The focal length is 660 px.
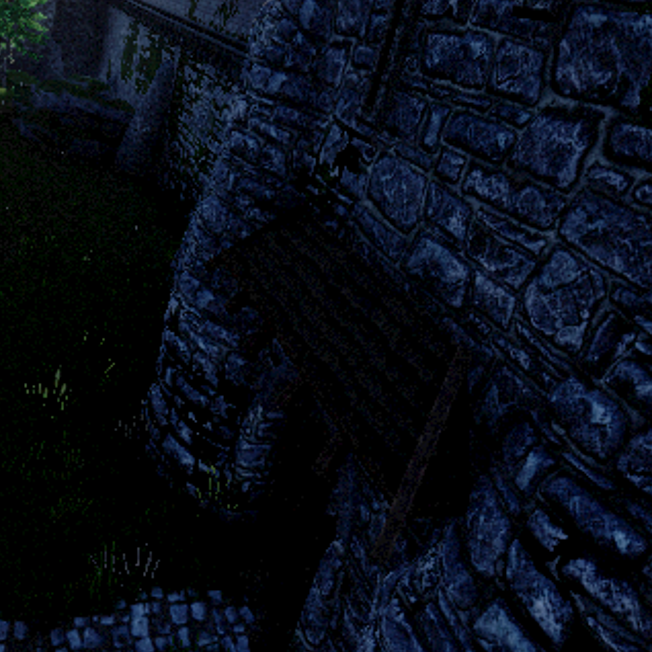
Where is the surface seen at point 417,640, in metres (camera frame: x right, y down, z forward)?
(0.78, 2.94, 6.93)

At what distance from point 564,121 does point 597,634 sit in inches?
165

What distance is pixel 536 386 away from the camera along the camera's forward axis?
6.62 meters

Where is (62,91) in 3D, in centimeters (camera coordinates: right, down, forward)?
(-1401, -1255, 3188)

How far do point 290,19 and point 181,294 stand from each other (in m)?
5.53

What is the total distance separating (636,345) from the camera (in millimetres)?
5602

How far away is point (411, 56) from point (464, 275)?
3.00 m

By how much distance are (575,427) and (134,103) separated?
36.2 m

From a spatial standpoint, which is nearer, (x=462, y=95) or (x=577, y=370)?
(x=577, y=370)

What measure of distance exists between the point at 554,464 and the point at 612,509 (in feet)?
1.95

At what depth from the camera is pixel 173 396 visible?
1312cm

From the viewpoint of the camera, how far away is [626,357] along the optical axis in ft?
18.8

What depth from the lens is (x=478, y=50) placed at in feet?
23.8

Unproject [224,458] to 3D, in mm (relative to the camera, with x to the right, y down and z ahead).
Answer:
(-2006, 2425, 12616)

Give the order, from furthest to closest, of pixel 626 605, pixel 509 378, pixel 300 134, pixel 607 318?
pixel 300 134 → pixel 509 378 → pixel 607 318 → pixel 626 605

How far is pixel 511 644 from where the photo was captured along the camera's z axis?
591cm

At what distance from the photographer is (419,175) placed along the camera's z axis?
8.11 meters

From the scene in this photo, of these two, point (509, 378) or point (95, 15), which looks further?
point (95, 15)

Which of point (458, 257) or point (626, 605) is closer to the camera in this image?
point (626, 605)

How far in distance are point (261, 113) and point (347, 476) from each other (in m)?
6.11

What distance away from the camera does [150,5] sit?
1250 inches

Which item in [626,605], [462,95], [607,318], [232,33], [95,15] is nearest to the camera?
[626,605]

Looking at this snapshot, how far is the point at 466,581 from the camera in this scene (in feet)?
21.5
